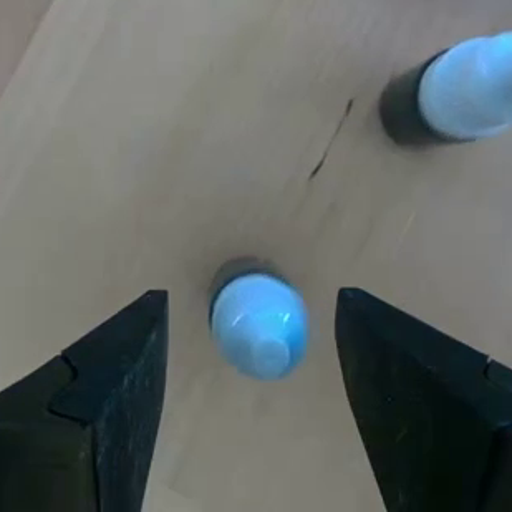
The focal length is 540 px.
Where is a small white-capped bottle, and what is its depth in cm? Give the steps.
Location: (257, 323)
Endpoints: (259, 274), (259, 378)
Apparent size = 378 - 274 = 104 px
Real size ≈ 2.0 cm
Depth = focal length × real size / apparent size = 540 × 2.0 / 104 = 10.4 cm
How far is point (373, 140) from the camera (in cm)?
12.8
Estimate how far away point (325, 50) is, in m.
0.128
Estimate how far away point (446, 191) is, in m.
0.129
